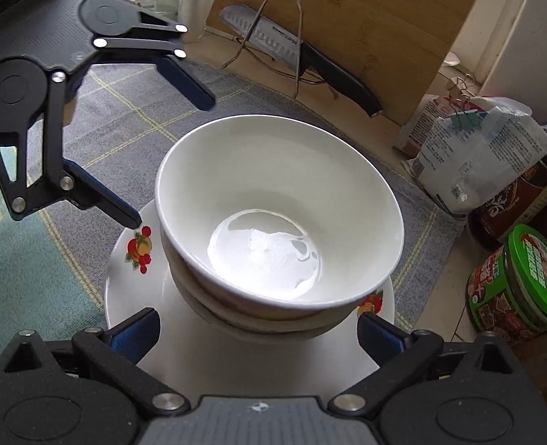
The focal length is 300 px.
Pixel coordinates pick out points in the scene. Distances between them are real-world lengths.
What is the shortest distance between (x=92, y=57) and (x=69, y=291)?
168 mm

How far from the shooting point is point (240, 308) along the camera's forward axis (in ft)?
0.327

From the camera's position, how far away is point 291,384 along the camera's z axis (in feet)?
0.553

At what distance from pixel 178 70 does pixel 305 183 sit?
130mm

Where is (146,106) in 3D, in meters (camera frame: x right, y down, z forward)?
(-0.158, -0.148, 0.343)

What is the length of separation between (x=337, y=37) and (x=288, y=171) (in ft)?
0.887

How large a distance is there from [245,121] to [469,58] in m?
0.438

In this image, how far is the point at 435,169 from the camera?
301 mm

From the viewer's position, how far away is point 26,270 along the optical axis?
0.629 feet

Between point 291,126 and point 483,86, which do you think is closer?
point 291,126

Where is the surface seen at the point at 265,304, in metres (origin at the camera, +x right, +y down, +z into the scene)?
(-0.002, 0.025, 0.092)

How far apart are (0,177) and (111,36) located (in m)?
0.120

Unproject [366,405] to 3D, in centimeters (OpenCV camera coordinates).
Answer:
(2.0, 3.7, 5.4)

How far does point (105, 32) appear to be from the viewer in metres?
0.152

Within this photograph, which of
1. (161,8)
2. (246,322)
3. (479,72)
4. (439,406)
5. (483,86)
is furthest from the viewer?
(161,8)

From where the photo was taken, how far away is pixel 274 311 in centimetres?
9.6

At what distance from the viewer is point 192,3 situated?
0.433 metres

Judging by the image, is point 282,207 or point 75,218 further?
point 75,218

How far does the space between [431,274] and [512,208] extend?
12.0cm

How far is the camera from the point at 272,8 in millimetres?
349

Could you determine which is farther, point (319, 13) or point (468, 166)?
point (319, 13)

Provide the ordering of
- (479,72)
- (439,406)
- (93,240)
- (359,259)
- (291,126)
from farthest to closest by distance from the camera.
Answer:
(479,72) > (93,240) > (291,126) > (359,259) > (439,406)

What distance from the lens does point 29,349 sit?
0.062m
